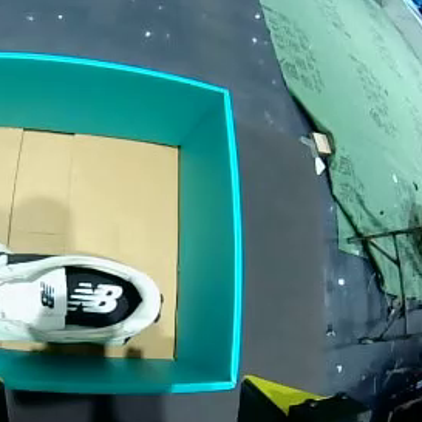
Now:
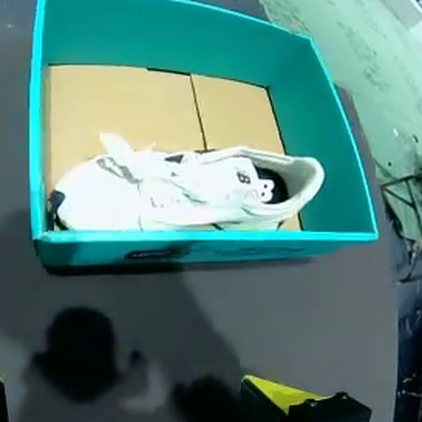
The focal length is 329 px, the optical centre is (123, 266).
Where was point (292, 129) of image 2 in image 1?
[189, 202]
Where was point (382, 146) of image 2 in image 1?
[377, 192]
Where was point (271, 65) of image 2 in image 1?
[182, 124]
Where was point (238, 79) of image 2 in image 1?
[139, 139]
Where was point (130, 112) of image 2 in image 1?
out of view
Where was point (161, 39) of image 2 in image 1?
[27, 98]
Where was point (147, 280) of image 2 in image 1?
out of view
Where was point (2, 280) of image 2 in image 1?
out of view
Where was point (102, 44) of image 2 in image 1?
out of view
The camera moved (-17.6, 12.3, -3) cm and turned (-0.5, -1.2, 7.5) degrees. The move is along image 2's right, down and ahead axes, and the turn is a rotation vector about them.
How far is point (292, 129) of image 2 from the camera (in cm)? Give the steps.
Match in image 1: (189, 202)
Lens distortion: too large to triangulate
Depth by eye: about 41.8 cm
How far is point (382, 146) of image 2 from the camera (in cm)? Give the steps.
Match in image 1: (377, 192)
Lens distortion: too large to triangulate
Depth by eye: about 161.0 cm
